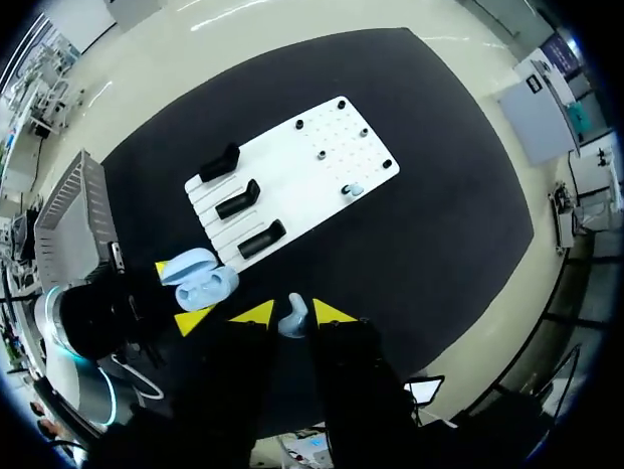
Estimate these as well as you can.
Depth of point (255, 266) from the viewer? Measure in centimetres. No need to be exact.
~28cm.
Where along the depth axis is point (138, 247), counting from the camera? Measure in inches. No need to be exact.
~10in.
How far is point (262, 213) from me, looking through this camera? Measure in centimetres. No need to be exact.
~28cm.
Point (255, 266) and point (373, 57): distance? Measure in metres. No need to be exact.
~0.46m.
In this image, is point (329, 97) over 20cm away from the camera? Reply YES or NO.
YES.
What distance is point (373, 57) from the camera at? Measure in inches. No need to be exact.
~12in.
